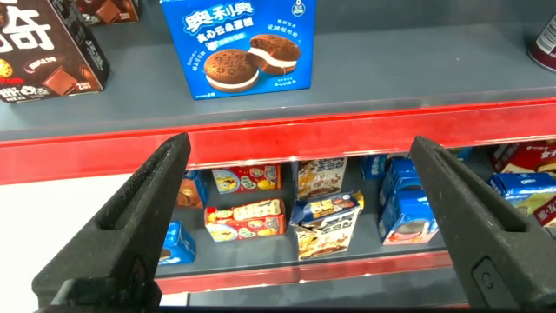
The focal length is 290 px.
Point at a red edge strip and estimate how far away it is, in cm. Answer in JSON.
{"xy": [52, 152], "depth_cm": 24.3}
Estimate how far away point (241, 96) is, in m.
0.263
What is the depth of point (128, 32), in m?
0.346
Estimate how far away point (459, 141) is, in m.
0.264
